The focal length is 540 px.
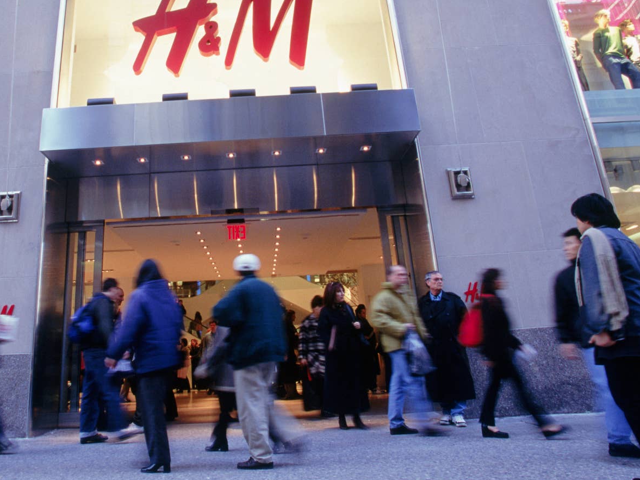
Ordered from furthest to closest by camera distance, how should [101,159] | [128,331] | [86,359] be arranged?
[101,159] > [86,359] > [128,331]

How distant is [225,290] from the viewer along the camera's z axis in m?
15.7

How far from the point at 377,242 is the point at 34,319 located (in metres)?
6.53

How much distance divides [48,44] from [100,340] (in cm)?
484

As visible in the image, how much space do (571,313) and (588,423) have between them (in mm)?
2150

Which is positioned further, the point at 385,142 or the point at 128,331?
the point at 385,142

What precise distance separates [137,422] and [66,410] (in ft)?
3.38

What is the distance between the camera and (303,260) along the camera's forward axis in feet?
43.1

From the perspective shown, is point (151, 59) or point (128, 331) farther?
point (151, 59)

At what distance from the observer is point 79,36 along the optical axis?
8.04 m

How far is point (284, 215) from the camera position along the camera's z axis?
8.48 m

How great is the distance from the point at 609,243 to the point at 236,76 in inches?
247

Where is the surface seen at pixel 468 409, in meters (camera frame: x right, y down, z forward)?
(1.83, 2.11, 7.06)

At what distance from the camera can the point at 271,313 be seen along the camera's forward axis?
410 cm

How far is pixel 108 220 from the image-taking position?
8058 millimetres

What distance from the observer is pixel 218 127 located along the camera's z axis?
724 centimetres

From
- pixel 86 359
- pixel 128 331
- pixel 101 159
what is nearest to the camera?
pixel 128 331

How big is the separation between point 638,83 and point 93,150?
799 cm

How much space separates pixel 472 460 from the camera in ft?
13.6

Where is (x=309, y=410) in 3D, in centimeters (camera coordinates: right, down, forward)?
(-19, 268, 861)

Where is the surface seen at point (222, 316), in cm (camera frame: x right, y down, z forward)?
(-73, 56, 398)

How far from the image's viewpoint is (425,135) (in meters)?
7.84
